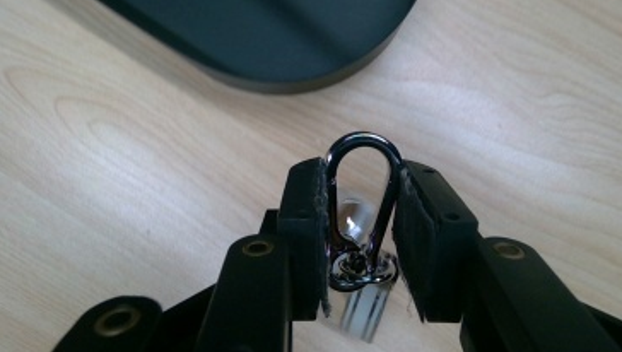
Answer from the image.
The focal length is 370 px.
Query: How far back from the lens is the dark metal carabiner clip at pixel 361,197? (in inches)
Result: 8
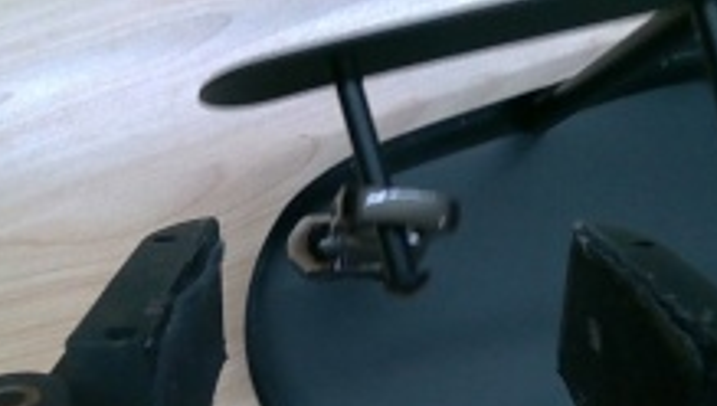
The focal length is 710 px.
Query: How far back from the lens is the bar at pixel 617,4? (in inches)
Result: 5
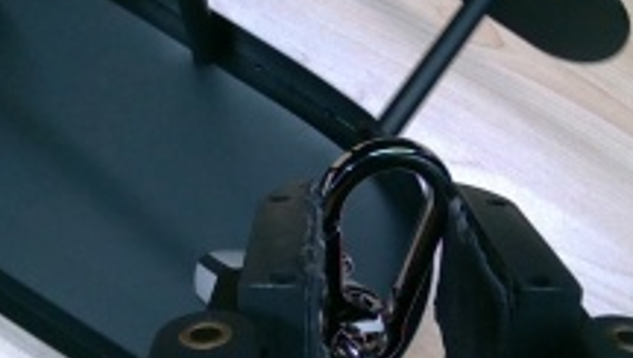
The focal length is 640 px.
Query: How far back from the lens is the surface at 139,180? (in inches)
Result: 12
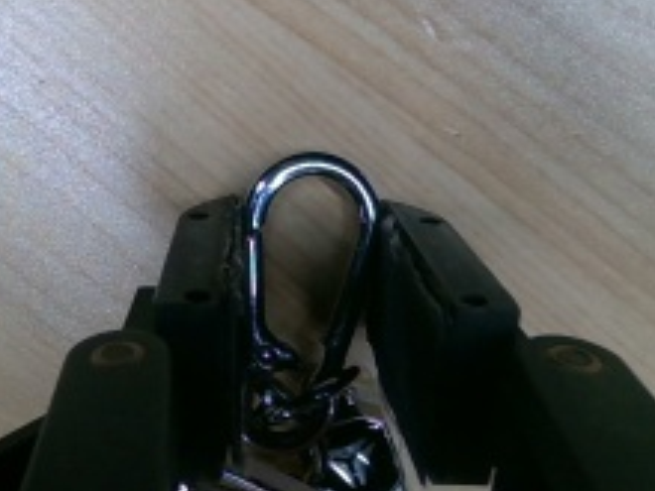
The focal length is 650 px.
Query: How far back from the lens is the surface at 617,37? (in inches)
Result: 4
